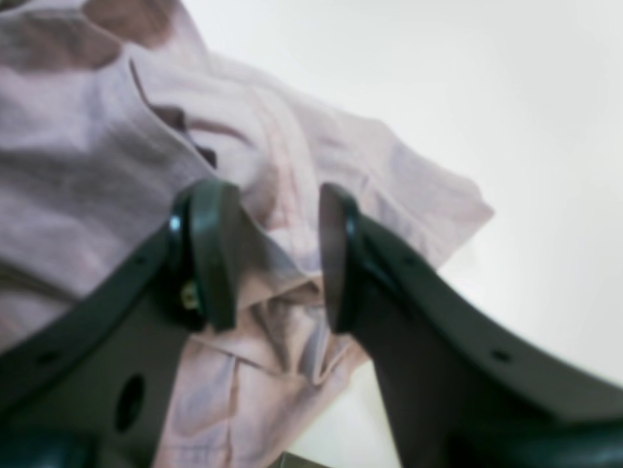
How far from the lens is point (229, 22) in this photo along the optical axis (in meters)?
0.161

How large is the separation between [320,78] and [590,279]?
0.601ft

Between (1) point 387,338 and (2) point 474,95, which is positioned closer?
(1) point 387,338

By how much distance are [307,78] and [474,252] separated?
12.3cm

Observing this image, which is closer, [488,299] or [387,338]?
[387,338]

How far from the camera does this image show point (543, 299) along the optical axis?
207 mm

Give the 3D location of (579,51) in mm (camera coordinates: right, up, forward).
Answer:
(136, 93, 194)

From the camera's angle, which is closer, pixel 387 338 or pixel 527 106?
pixel 387 338

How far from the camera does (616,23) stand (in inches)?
7.72

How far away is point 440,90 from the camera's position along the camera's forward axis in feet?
0.601

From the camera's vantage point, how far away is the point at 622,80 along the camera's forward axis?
200mm

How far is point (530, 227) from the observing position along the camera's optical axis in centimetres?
20.0

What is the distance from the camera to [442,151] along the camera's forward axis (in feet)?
0.613

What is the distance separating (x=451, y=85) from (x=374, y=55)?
0.136 feet

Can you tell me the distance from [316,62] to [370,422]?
0.188 meters

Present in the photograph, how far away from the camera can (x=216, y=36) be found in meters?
0.161

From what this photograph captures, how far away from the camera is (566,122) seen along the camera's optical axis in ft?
0.647

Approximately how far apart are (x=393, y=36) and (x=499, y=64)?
5.6cm

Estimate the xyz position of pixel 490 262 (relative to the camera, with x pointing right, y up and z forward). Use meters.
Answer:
(0.094, -0.015, 0.198)

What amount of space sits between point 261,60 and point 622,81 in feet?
0.622

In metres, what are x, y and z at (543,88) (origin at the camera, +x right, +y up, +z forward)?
(0.118, 0.074, 0.193)
